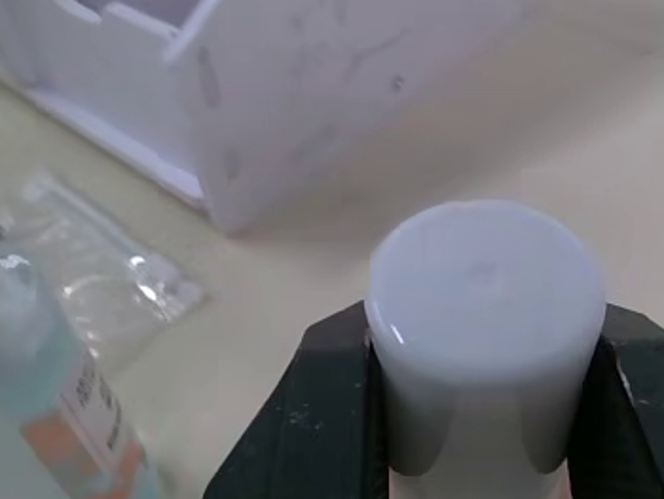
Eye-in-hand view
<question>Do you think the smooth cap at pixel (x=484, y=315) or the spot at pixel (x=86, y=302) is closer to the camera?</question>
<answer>the smooth cap at pixel (x=484, y=315)</answer>
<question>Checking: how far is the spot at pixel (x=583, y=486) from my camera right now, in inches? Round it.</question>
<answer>3 inches</answer>
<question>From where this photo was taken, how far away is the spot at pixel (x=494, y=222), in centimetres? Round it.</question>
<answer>8 centimetres</answer>
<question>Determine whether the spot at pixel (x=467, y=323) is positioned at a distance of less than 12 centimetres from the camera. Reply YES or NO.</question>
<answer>YES</answer>
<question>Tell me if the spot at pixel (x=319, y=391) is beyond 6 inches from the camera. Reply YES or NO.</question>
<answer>NO</answer>
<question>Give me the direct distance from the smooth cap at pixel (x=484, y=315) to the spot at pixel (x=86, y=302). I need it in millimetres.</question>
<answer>180 millimetres</answer>
